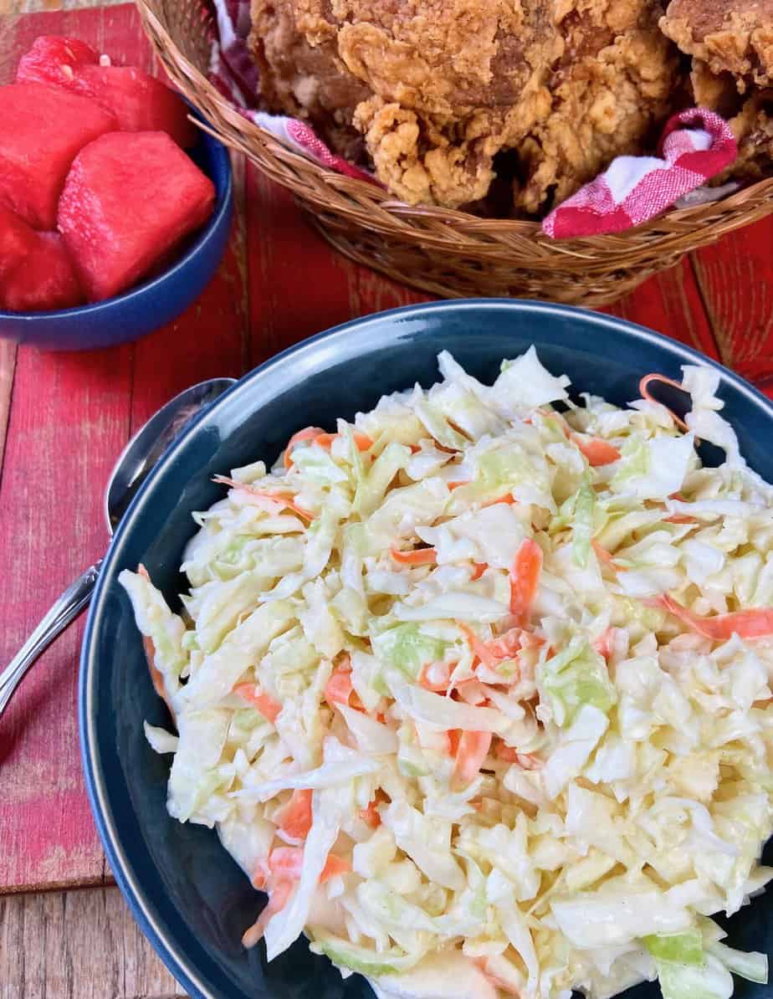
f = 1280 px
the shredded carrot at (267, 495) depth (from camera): 36.9 cm.
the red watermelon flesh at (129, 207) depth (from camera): 40.1 cm.
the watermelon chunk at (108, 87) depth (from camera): 42.6 cm.
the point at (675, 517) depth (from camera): 35.9 cm.
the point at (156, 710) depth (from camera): 35.8 cm.
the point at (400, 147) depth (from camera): 37.4 cm.
